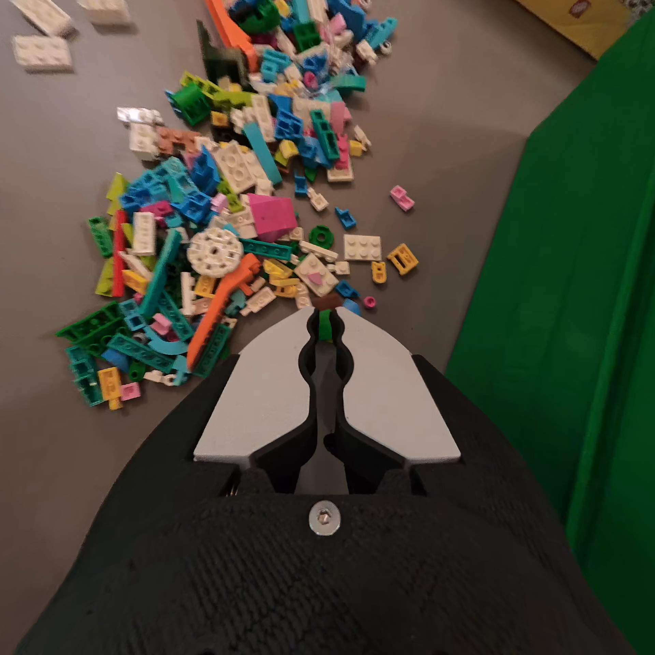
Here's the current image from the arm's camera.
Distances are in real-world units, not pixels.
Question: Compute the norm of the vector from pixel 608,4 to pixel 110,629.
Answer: 40.9 cm

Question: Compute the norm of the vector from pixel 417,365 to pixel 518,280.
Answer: 10.1 cm

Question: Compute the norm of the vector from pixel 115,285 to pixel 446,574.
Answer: 17.5 cm

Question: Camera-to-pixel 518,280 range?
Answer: 14.9 cm

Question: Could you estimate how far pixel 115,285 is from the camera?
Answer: 14.4 cm

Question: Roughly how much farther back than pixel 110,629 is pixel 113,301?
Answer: 11.4 cm

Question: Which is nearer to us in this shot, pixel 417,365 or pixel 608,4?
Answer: pixel 417,365

